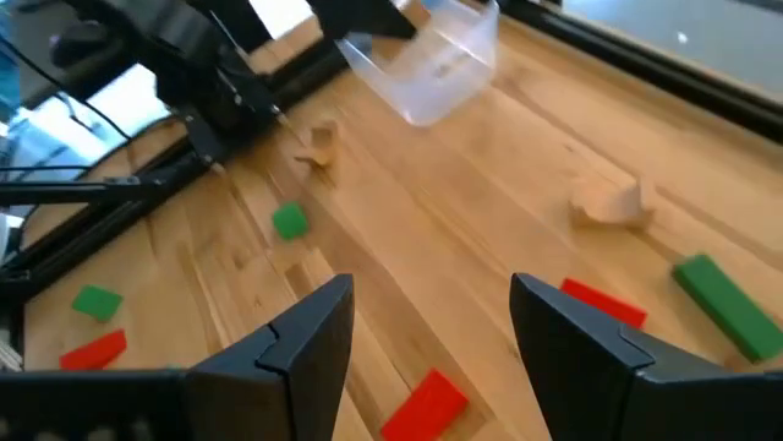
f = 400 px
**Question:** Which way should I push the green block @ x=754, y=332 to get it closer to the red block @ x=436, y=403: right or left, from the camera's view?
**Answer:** Left.

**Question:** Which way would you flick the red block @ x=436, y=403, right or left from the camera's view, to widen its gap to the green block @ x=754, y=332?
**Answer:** Left.

